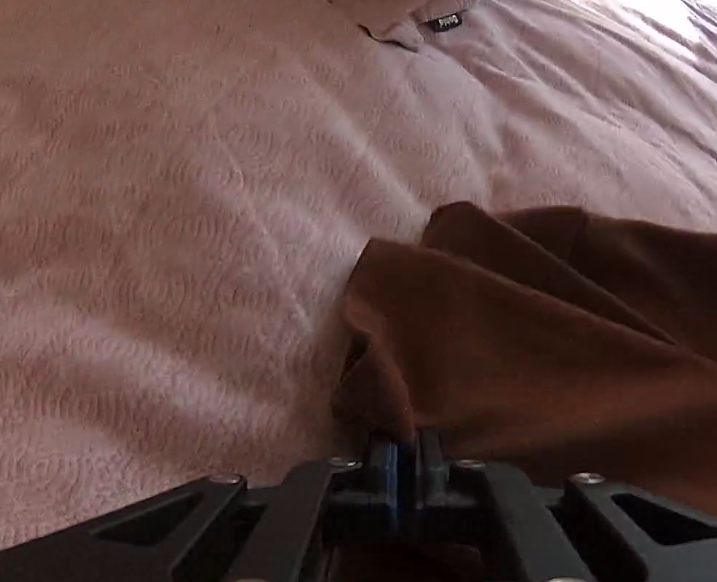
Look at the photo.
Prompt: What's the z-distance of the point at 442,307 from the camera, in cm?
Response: It's roughly 19 centimeters from the lens.

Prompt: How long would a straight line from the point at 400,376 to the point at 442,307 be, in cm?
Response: It comes to 3 centimeters.

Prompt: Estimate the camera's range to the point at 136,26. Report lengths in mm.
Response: Somewhere near 269 millimeters.

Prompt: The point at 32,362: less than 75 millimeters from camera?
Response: No.

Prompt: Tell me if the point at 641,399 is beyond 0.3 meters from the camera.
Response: No.

